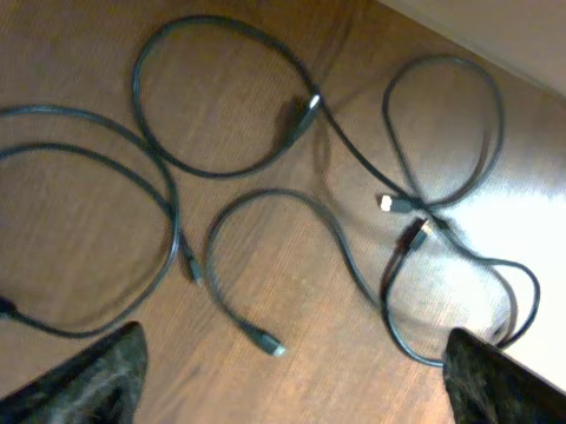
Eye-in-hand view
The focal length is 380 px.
Work out how far the gripper fingertips are from the small plug at (397, 205).
Options: 11.1 inches | 5.5 inches

11.1 inches

